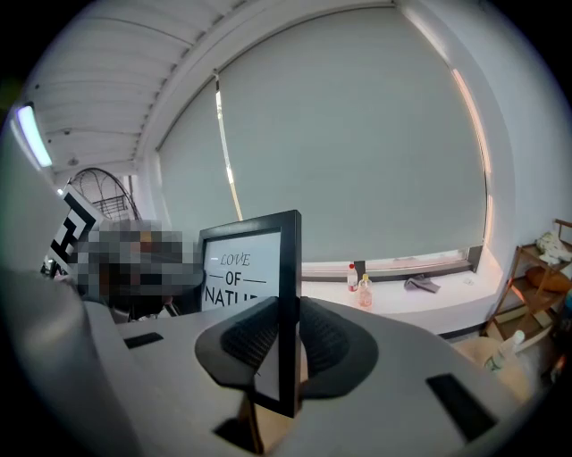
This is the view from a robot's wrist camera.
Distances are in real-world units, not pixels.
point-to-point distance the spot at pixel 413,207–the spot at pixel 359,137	53 cm
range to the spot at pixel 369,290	69 cm
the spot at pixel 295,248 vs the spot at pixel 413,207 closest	the spot at pixel 295,248
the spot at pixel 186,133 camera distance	135 cm
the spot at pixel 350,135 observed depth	69 cm
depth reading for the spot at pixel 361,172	73 cm
